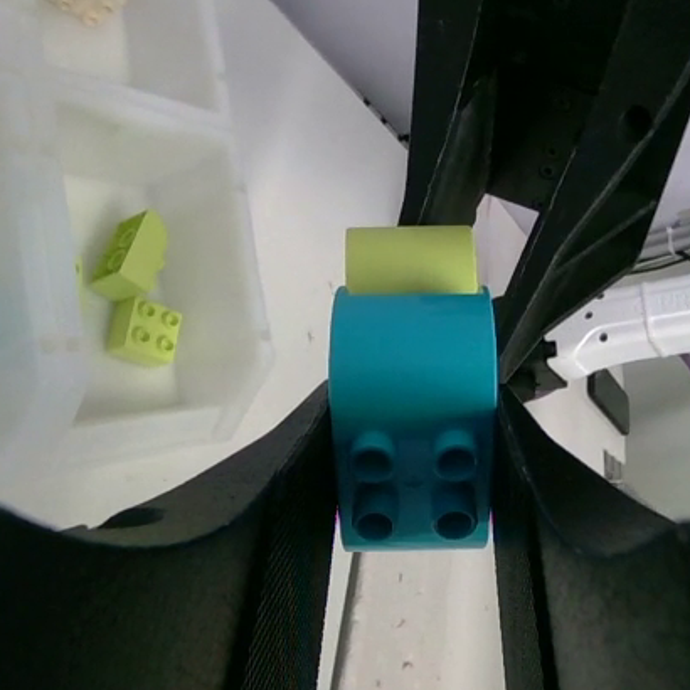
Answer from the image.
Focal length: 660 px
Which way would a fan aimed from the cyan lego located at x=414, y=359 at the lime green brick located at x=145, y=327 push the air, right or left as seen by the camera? Left
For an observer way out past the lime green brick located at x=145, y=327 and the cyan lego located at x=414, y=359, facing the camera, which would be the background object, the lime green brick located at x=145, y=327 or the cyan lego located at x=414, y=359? The cyan lego
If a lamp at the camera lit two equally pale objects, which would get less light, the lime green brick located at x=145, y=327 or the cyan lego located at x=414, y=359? The lime green brick
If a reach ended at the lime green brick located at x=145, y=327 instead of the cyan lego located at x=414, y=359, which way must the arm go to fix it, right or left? Right
